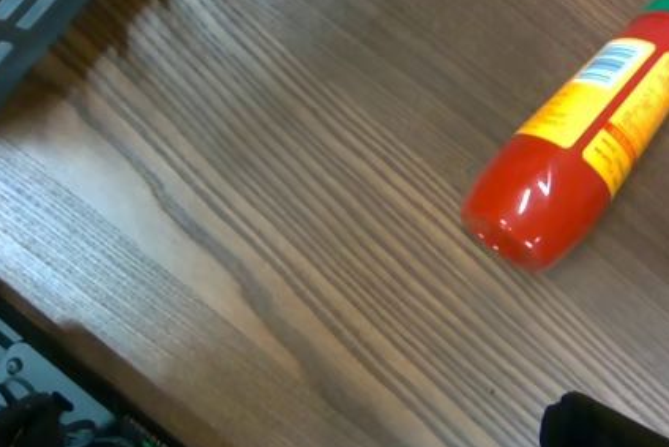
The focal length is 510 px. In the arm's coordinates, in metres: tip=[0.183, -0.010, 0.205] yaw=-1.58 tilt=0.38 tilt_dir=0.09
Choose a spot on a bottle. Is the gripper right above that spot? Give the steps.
Bottle: pixel (549, 184)
Spot straight below the gripper: (324, 267)
Gap right in the picture ≈ 0.111 m
Gap up in the picture ≈ 0.049 m
Picture right, in the arm's axes = (cos(yaw), sin(yaw)) = (cos(-1.58), sin(-1.58)) = (-0.009, -1.000)
Picture up, in the arm's axes = (-sin(yaw), cos(yaw)) = (1.000, -0.009)
Move = gap right * picture right + gap up * picture up = 0.111 * (-0.009, -1.000) + 0.049 * (1.000, -0.009) = (0.048, -0.111) m
Target = tip + move = (0.183, -0.010) + (0.048, -0.111) = (0.231, -0.121) m
Length of the move = sqrt(0.048^2 + (-0.111)^2) = 0.121 m
Lined up (within 0.02 m)? 0.121 >= 0.02, so no
